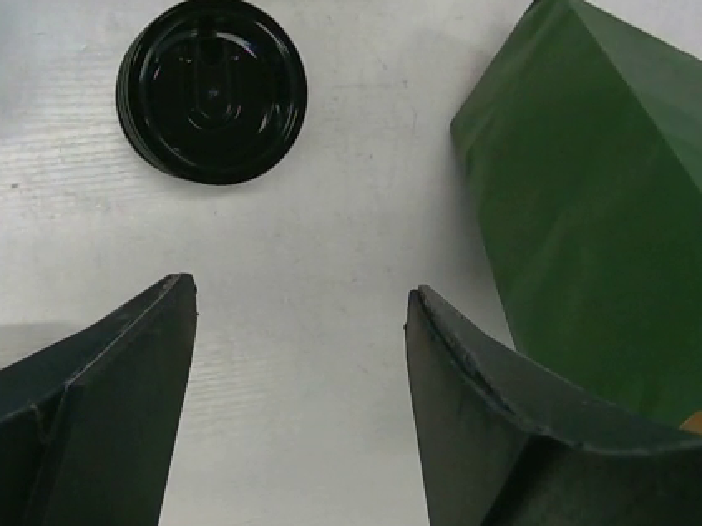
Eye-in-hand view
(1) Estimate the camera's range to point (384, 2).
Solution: 16.2 inches
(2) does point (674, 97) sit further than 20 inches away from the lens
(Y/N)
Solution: N
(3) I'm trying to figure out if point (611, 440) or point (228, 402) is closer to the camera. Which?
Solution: point (611, 440)
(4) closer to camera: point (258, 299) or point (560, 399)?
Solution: point (560, 399)
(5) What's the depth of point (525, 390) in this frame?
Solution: 3.4 inches
